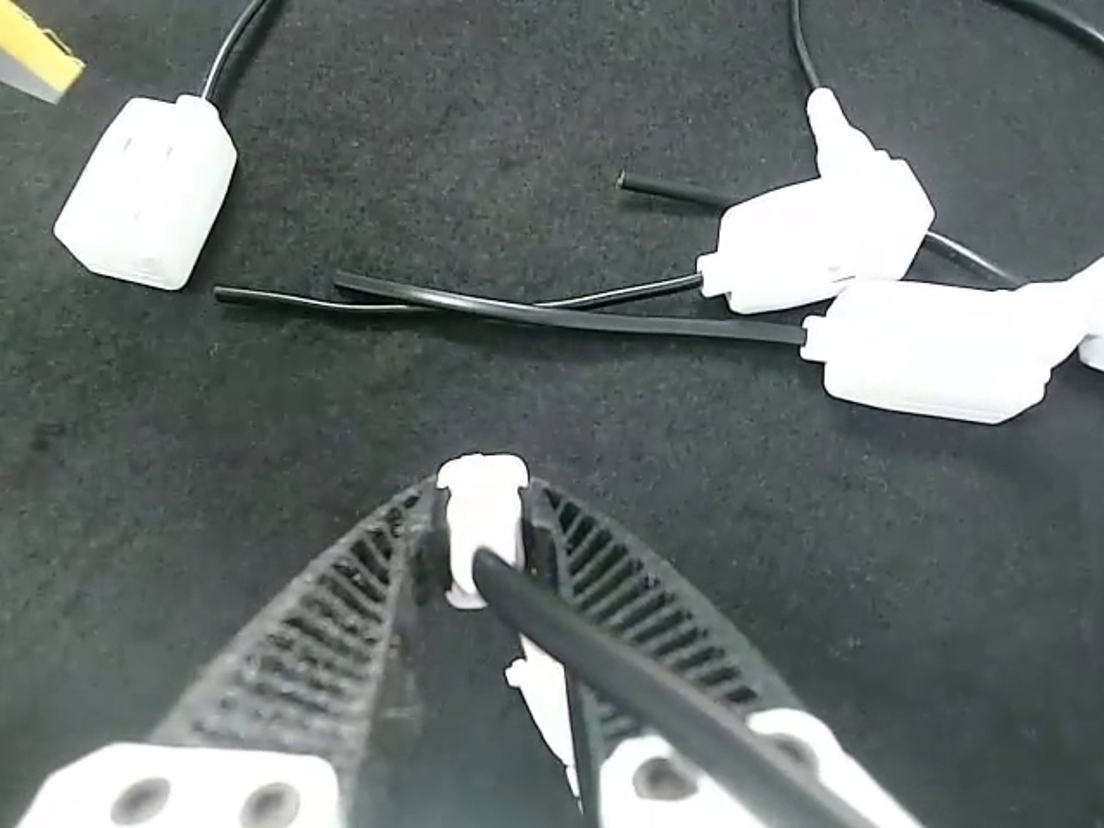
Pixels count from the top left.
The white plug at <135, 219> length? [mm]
55 millimetres
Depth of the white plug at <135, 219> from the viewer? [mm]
204 millimetres
